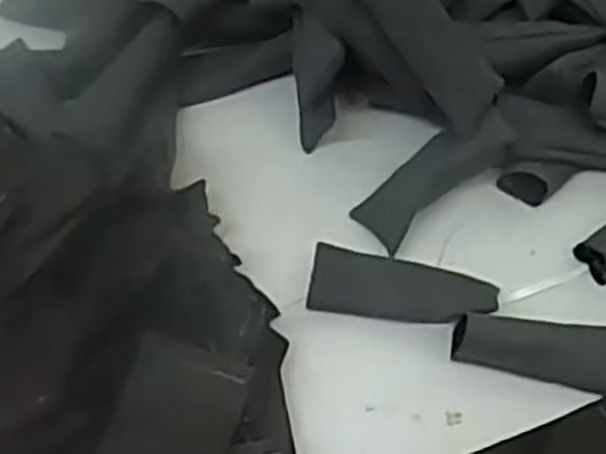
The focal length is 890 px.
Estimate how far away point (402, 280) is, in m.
0.488
